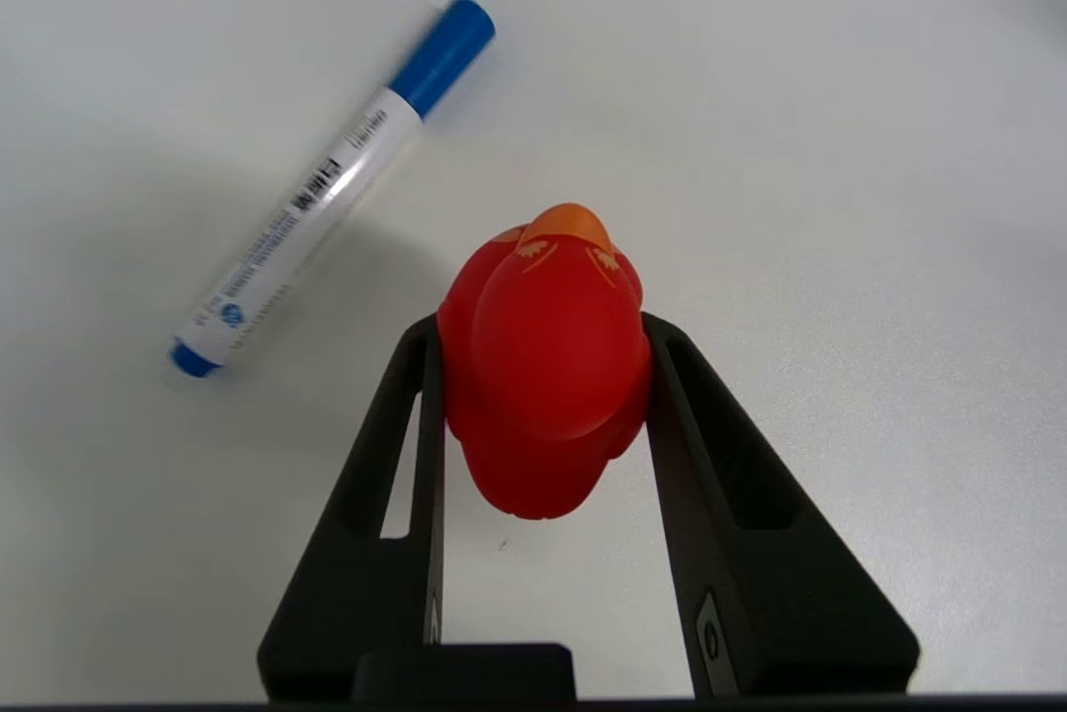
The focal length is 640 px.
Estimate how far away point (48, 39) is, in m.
0.22
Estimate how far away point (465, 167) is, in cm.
20.8
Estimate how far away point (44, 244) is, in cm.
21.6
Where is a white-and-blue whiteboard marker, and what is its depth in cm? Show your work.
Location: (246, 295)
Opposite edges: (311, 172), (351, 205)
Span in pixels = sqrt((351 - 311)**2 + (205 - 172)**2) = 52 px
True span ~ 1.5 cm
Depth = focal length * true span / span in pixels = 640 * 1.5 / 52 = 18.5 cm
